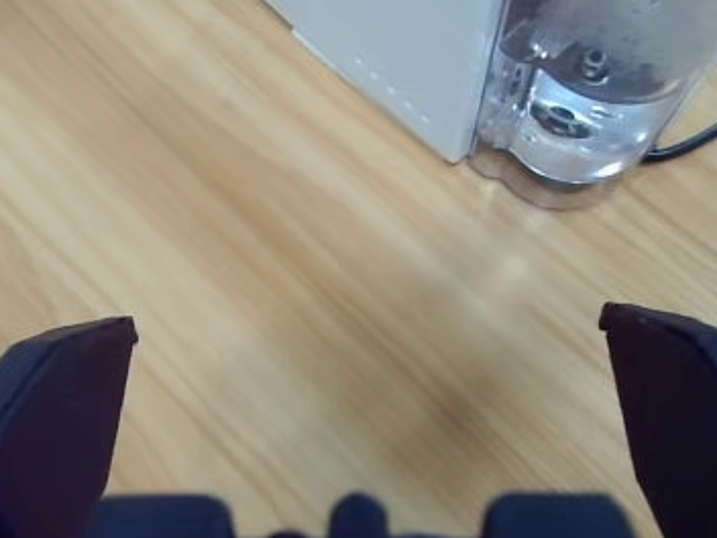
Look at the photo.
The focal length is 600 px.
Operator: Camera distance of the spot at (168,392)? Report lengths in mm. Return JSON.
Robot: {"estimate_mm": 277}
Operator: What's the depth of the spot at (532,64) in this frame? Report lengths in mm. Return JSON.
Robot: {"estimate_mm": 245}
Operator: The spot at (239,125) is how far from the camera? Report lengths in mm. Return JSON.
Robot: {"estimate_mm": 337}
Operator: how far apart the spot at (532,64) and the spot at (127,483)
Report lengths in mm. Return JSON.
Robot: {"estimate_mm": 243}
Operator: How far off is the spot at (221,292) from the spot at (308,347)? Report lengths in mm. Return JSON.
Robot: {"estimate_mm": 52}
